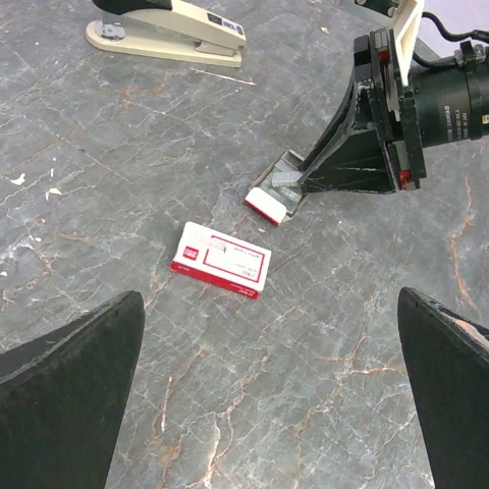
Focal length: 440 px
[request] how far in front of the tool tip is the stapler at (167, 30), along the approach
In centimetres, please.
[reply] 36.8
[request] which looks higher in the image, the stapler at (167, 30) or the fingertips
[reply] the stapler at (167, 30)
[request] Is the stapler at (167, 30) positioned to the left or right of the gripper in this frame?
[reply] left
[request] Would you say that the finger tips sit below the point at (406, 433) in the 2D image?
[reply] no
